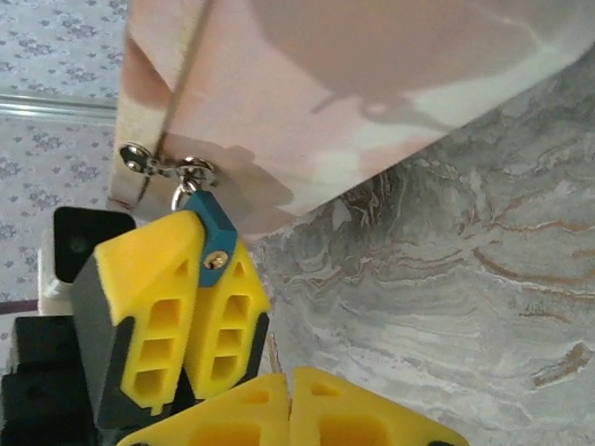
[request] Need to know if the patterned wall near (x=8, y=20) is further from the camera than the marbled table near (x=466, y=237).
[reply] Yes.
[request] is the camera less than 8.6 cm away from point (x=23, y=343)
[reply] No.
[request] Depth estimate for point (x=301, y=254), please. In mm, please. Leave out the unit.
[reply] 319
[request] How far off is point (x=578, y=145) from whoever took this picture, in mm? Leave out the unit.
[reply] 137
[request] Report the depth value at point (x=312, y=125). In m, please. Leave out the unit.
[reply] 0.126
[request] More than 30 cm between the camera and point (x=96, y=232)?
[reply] No.
